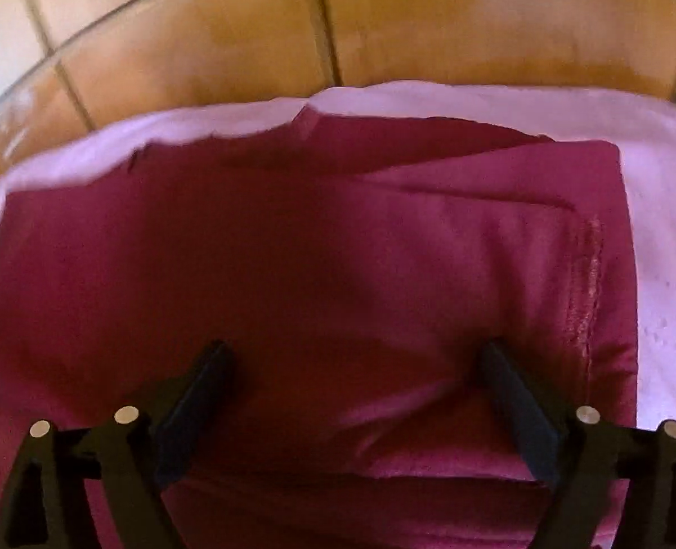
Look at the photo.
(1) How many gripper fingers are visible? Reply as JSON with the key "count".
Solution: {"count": 2}
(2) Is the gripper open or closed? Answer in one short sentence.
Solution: The gripper is open.
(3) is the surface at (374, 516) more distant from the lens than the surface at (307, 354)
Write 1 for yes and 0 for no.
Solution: 0
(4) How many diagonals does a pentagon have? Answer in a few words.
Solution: It has five diagonals.
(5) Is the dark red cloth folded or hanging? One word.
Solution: Folded
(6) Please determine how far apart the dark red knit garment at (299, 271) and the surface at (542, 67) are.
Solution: 11.9in.
